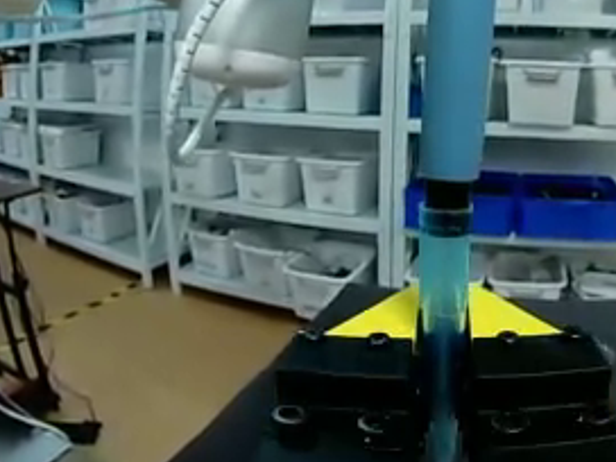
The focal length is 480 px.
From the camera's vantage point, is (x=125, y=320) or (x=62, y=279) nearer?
(x=125, y=320)

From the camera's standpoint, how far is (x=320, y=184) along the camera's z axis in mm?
2030

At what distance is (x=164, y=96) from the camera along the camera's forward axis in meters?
2.29

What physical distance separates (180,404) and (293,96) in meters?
1.36

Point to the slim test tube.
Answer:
(438, 277)

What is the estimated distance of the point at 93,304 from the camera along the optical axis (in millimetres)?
2330

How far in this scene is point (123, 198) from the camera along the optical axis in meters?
2.99

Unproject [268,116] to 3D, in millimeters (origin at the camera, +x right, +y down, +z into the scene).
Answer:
(-179, -481, 2026)

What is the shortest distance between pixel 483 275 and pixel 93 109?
7.339 ft

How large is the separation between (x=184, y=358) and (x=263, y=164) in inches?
36.08

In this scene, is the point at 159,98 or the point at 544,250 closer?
the point at 544,250

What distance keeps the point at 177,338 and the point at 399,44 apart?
1.57 metres

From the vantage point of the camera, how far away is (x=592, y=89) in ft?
4.61

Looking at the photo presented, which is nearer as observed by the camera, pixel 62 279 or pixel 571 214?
pixel 571 214

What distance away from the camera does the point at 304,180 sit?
2.06 metres

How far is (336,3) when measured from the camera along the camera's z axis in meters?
1.79

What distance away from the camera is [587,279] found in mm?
1744

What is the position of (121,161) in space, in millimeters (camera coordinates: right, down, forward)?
(-1330, -401, 3168)
